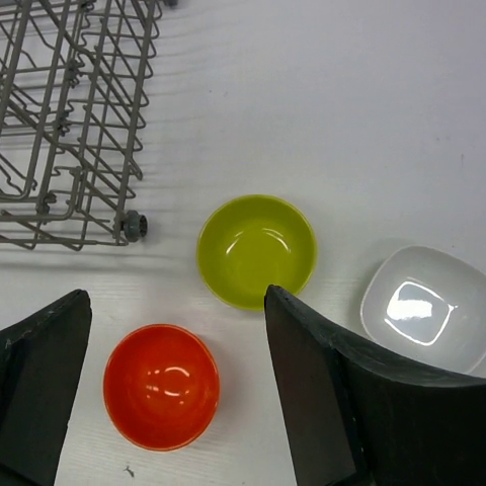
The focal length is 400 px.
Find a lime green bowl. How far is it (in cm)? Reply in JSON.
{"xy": [257, 243], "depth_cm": 42.1}
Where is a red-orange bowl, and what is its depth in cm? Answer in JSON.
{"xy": [161, 375], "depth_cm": 40.4}
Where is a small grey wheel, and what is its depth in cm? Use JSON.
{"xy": [134, 225], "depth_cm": 42.9}
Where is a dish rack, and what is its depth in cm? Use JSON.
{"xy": [8, 141], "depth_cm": 53.4}
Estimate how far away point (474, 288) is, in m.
0.346
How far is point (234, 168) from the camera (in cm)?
45.9
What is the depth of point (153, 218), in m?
0.469
